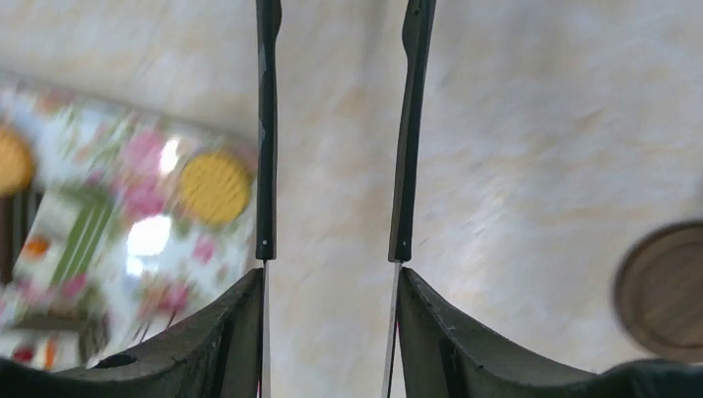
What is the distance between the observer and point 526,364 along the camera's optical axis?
0.069 metres

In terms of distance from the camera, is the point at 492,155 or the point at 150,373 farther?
the point at 492,155

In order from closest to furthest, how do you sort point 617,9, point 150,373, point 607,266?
point 150,373, point 617,9, point 607,266

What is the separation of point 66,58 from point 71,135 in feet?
0.171

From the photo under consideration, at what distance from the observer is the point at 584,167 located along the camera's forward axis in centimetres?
26.3

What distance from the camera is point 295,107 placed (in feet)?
0.911

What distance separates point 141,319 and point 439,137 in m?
0.252

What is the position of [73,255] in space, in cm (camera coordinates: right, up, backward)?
(-19.0, -3.9, -28.4)

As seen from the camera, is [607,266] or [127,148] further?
[127,148]

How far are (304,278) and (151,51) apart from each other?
184mm

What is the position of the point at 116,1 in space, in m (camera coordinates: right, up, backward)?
(-0.155, 0.130, -0.281)

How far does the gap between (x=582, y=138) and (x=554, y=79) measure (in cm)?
4.0

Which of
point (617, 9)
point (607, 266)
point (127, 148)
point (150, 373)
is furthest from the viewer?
point (127, 148)

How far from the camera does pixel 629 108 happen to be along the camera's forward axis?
10.03 inches

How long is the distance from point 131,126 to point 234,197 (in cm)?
8.8

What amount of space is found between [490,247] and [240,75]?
0.648 feet

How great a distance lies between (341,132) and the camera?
10.90 inches

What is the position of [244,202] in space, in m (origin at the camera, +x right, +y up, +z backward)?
(-0.071, -0.002, -0.281)

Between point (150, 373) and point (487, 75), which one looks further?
point (487, 75)

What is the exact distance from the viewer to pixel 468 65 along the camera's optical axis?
262mm

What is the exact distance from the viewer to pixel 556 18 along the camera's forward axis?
0.828 feet

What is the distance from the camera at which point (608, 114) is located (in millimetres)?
257

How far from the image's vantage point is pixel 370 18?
0.264 metres
